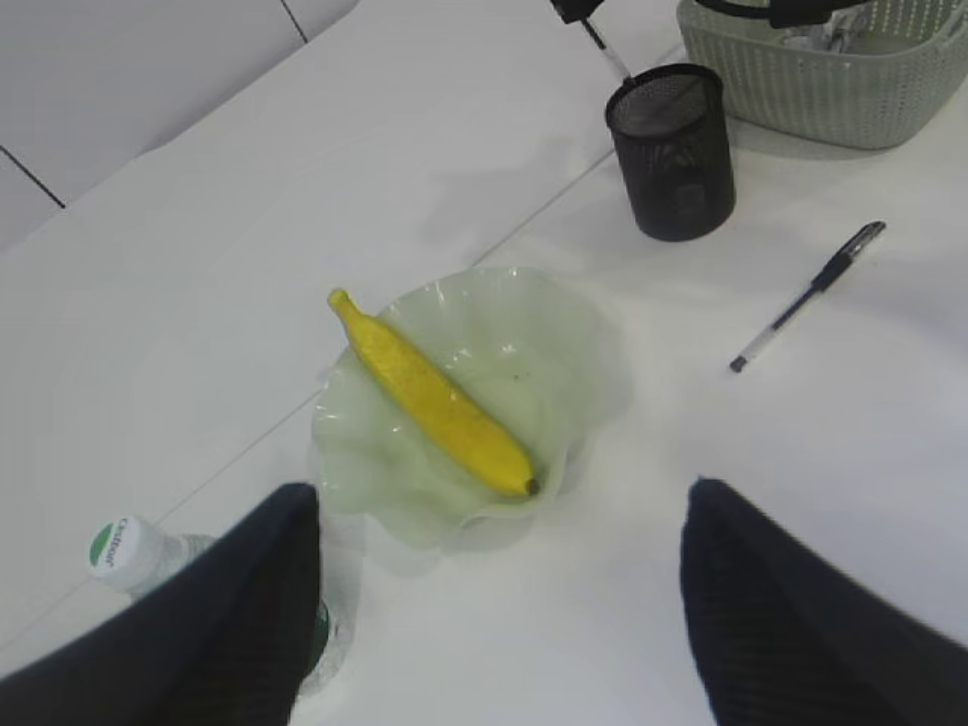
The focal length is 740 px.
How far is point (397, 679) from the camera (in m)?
0.453
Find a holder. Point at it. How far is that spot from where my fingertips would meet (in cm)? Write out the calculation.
Where the fingertips would meet: pixel (499, 535), depth ≈ 12.0 cm
Holder: pixel (673, 148), depth ≈ 52.7 cm
Forward = object depth - fingertip depth = 52.7 - 12.0 = 40.7 cm
Right of the fingertips ≈ 13.0 cm
Down from the fingertips ≈ -16.6 cm
Total distance = √(forward² + right² + down²) = √(40.7² + 13.0² + (-16.6)²) = 45.8 cm
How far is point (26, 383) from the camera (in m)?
0.786
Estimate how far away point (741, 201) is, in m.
0.595
